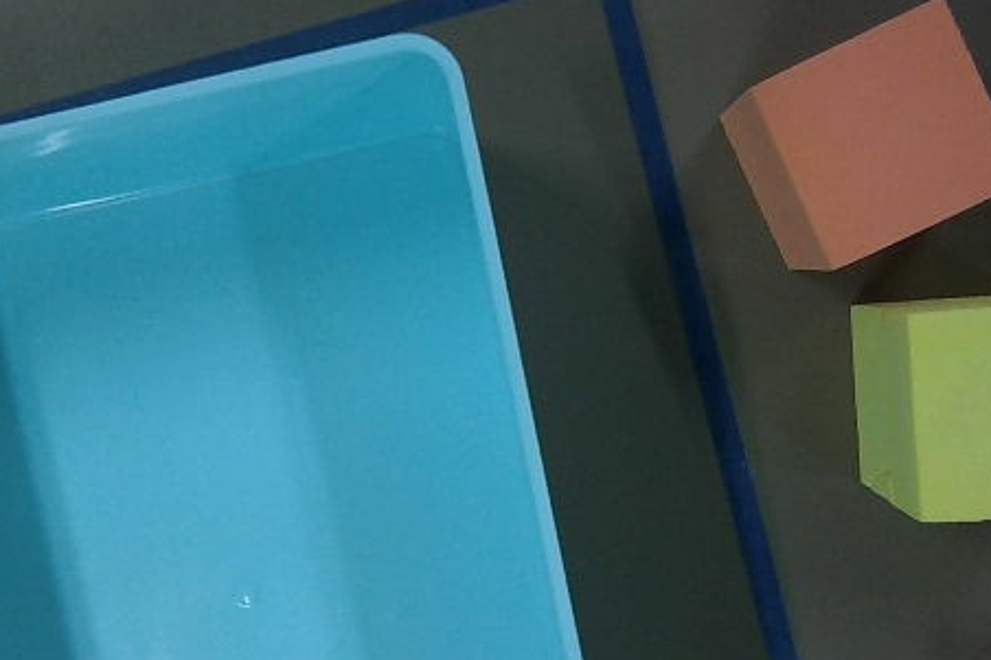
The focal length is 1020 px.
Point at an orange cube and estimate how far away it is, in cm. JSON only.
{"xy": [871, 134], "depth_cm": 30.3}
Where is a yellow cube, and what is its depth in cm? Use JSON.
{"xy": [989, 408], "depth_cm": 30.5}
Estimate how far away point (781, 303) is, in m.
0.361
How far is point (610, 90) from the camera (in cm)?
36.1
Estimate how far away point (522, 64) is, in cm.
36.2
